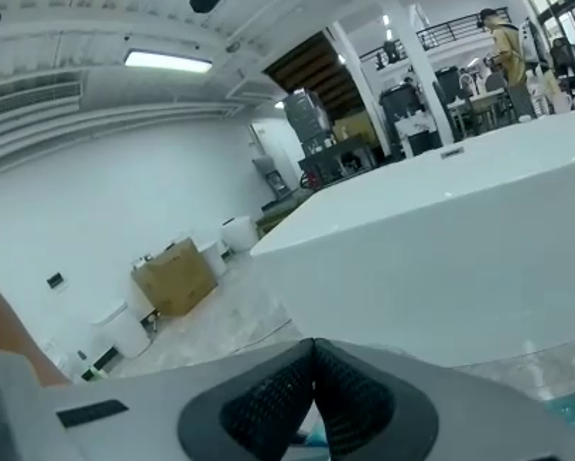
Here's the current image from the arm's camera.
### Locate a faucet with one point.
There isn't a faucet in this view.

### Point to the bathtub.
(503, 234)

